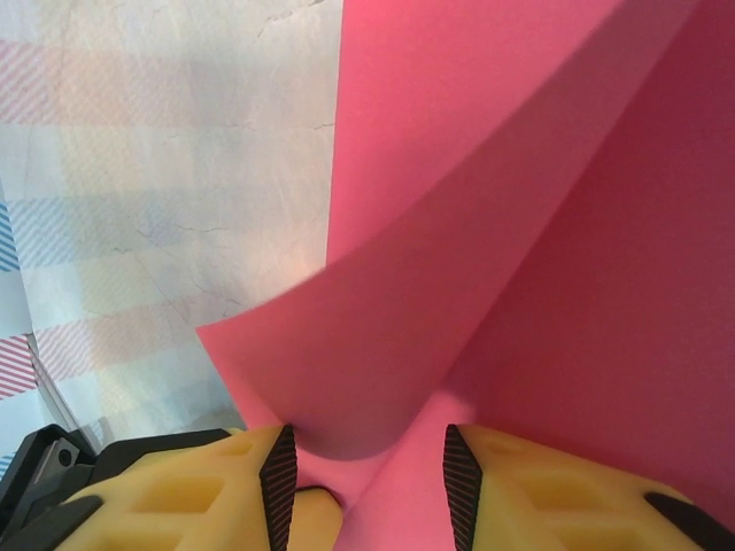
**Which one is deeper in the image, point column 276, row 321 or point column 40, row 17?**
point column 40, row 17

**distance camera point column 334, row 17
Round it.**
about 4 inches

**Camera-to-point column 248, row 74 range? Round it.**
about 5 inches

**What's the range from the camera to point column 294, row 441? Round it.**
about 4 inches

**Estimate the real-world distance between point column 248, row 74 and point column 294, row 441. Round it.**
about 4 inches

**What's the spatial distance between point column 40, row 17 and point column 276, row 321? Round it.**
about 11 inches

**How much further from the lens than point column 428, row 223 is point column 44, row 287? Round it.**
about 13 inches

